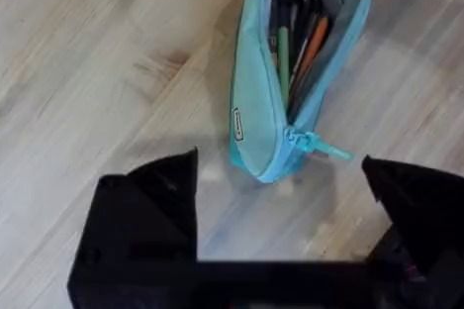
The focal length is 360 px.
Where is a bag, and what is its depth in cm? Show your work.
Position in the image: (256, 103)
Opposite edges: (234, 58), (337, 72)
Apparent size = √((337 - 234)² + (72 - 58)²) = 104 px
Actual size ≈ 9.5 cm
Depth = focal length × actual size / apparent size = 360 × 9.5 / 104 = 32.9 cm
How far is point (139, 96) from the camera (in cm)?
41.0
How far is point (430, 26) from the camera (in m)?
0.407
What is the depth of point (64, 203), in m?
0.404
